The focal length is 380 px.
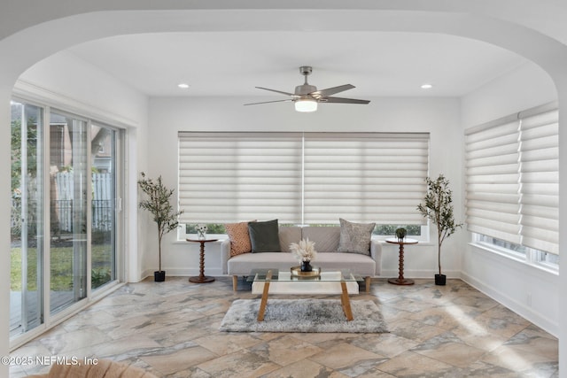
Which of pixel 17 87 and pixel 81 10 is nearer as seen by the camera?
pixel 81 10

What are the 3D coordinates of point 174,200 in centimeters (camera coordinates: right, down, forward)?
(-165, 18, 577)

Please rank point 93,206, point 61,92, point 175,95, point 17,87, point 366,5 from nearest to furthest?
point 366,5, point 17,87, point 61,92, point 93,206, point 175,95

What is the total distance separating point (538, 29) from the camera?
2.01 metres

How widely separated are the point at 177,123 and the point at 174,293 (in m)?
2.50

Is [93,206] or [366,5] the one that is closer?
[366,5]

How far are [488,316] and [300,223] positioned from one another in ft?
8.95

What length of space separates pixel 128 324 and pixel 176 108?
3238mm

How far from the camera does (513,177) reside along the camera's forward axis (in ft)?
14.0

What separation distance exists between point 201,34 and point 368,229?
133 inches

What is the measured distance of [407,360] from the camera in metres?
3.00

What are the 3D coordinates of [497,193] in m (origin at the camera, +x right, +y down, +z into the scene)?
(2.59, 0.05, 4.60)

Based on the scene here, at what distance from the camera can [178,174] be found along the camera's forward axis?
5.78 meters

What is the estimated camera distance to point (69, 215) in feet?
13.2

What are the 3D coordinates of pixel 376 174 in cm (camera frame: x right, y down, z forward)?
(142, -22, 576)

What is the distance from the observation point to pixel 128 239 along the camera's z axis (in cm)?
532

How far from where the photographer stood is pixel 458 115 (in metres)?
5.67

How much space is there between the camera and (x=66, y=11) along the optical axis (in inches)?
76.2

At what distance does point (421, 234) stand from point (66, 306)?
4840 mm

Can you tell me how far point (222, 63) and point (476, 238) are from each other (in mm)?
4110

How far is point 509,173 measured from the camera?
14.3 feet

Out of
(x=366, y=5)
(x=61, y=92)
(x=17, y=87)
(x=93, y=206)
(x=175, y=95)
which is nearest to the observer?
(x=366, y=5)

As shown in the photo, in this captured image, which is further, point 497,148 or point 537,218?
point 497,148
